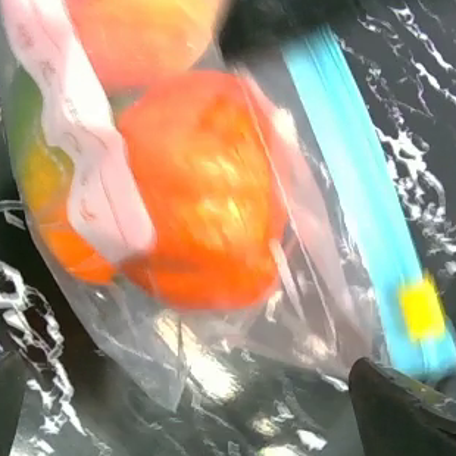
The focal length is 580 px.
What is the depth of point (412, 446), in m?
0.113
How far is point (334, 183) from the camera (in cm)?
15.7
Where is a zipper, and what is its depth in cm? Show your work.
Location: (334, 106)
Edge pixels: (303, 40), (434, 379)
Apparent size = sqrt((434 - 303)^2 + (379 - 40)^2) = 363 px
Actual size ≈ 9.9 cm
Depth = focal length * actual size / apparent size = 580 * 9.9 / 363 = 15.8 cm
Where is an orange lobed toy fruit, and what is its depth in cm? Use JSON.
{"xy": [141, 2], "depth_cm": 17.5}
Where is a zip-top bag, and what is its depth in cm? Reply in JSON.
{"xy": [214, 209], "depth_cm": 16.8}
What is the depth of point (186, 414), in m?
0.297
